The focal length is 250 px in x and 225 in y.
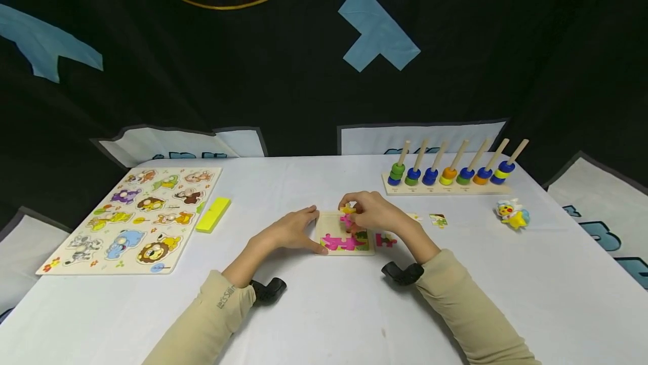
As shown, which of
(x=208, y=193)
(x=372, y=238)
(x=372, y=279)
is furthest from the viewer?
(x=208, y=193)

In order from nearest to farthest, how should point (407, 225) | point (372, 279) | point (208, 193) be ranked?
point (407, 225) → point (372, 279) → point (208, 193)

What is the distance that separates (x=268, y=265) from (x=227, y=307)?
0.402 ft

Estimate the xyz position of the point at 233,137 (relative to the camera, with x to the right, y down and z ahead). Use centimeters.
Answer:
(-24.2, -12.3, 61.2)

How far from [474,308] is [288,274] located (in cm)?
27.3

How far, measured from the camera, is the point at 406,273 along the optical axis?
363 mm

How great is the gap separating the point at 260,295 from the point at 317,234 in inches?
6.30

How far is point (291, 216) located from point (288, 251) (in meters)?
0.08

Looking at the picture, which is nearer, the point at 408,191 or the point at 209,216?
the point at 209,216

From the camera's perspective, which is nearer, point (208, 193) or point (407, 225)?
point (407, 225)

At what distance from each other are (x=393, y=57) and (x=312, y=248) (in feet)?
1.38

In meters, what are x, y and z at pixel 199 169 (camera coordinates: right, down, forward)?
(-0.328, -0.035, 0.614)

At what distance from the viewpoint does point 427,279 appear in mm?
326

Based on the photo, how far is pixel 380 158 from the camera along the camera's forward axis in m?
0.66

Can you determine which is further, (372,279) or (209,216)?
(209,216)

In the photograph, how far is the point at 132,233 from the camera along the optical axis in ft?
1.54

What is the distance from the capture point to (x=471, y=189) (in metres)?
0.57

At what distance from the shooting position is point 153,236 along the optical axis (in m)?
0.47

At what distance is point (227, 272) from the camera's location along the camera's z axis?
343 millimetres

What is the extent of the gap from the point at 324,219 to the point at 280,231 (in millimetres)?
136

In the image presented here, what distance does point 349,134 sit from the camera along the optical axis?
618 mm

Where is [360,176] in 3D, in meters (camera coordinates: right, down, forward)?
(0.072, -0.013, 0.603)

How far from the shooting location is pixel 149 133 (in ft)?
1.95
